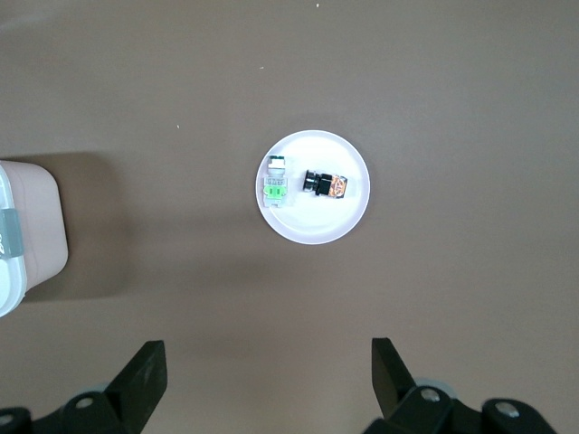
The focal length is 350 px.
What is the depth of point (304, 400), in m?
0.64
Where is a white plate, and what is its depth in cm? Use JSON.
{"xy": [310, 219], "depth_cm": 59.0}
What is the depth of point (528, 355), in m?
0.61
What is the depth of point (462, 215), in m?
0.58
